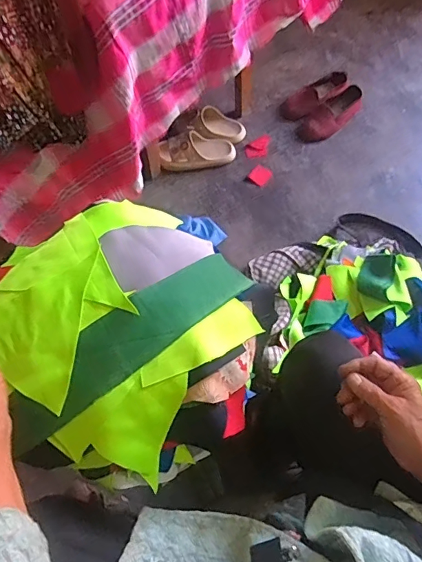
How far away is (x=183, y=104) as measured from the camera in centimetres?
95.3

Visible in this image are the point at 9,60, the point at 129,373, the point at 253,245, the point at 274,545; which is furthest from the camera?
the point at 253,245

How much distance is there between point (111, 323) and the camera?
1.653 feet

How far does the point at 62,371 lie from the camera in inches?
19.47

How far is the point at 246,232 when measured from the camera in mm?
1149

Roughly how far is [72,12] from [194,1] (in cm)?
21.6

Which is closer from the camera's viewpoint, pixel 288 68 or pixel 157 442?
pixel 157 442

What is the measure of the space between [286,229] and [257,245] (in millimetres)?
92

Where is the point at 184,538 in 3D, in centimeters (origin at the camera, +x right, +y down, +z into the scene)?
(-3.0, 29.0, 49.7)

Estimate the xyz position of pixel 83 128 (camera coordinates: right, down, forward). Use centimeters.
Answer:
(-24.2, -28.8, 85.5)

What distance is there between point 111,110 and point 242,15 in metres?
0.332

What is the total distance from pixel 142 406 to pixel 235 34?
0.762 m

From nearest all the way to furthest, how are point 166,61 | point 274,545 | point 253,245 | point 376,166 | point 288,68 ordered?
1. point 274,545
2. point 166,61
3. point 253,245
4. point 376,166
5. point 288,68

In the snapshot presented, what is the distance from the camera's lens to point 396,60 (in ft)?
4.892

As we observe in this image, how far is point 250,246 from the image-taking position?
1.137m

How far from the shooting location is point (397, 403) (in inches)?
17.89

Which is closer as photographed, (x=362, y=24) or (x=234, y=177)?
(x=234, y=177)

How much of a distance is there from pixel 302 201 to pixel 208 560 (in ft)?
3.064

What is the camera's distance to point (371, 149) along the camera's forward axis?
4.319 ft

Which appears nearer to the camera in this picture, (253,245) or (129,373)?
(129,373)

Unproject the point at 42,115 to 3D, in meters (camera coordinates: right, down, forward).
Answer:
(-0.292, -0.286, 0.780)

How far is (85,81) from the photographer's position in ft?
2.586

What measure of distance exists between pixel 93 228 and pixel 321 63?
1.248 meters
